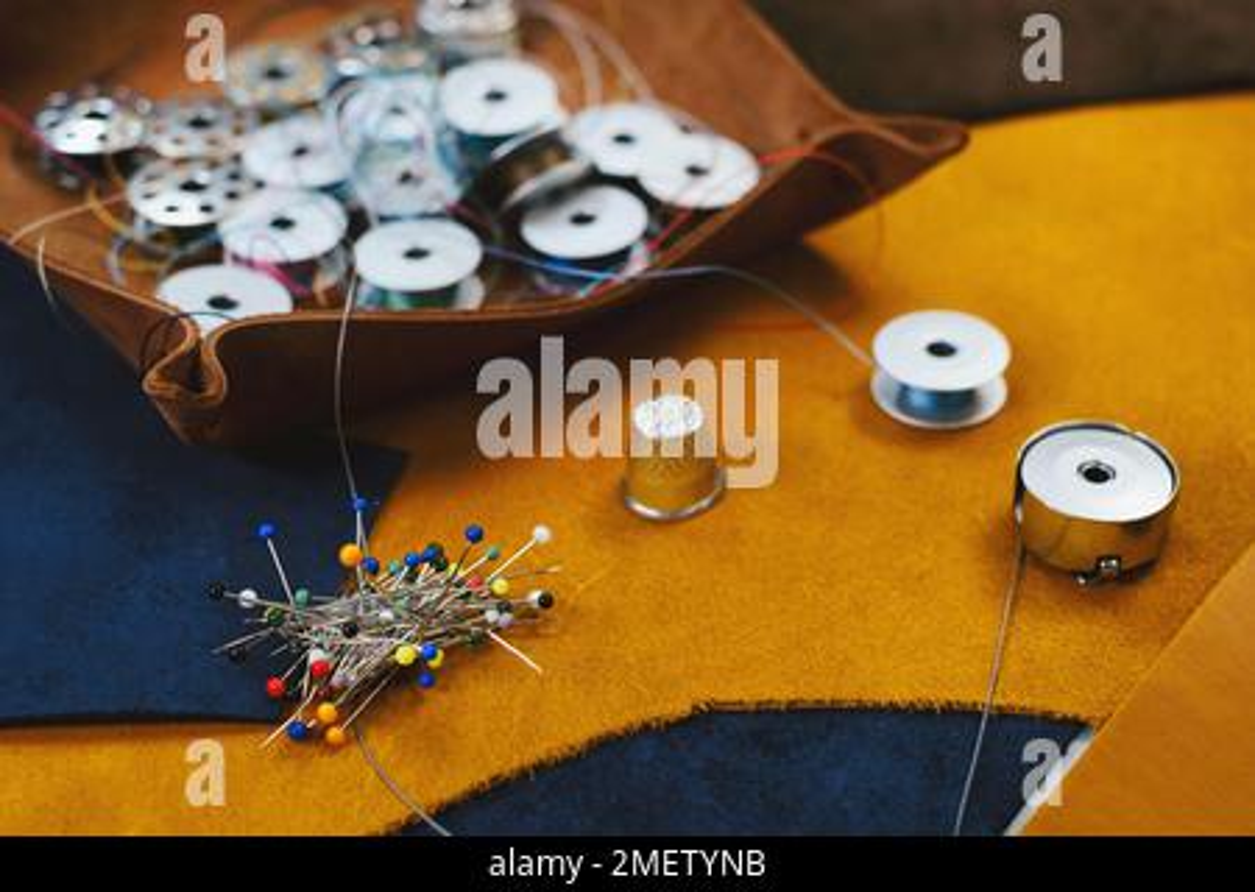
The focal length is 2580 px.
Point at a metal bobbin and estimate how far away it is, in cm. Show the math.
Pixel: (1094, 500)
Opposite edges: (1019, 458), (1167, 536)
Size in pixels = √((1167 - 1019)² + (536 - 458)²) = 167 px
Real size ≈ 2.2 cm
Depth = focal length × real size / size in pixels = 2580 × 2.2 / 167 = 34.0 cm
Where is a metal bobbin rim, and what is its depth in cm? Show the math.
Pixel: (1103, 427)
Opposite edges: (1019, 452), (1178, 469)
Size in pixels = √((1178 - 1019)² + (469 - 452)²) = 160 px
Real size ≈ 2.2 cm
Depth = focal length × real size / size in pixels = 2580 × 2.2 / 160 = 35.5 cm
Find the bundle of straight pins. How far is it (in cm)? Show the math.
Pixel: (383, 625)
Opposite edges: (232, 659), (556, 570)
Size in pixels = √((556 - 232)² + (659 - 570)²) = 336 px
Real size ≈ 4.4 cm
Depth = focal length × real size / size in pixels = 2580 × 4.4 / 336 = 33.8 cm
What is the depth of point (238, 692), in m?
0.337
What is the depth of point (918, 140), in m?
0.394
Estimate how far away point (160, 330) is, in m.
0.360
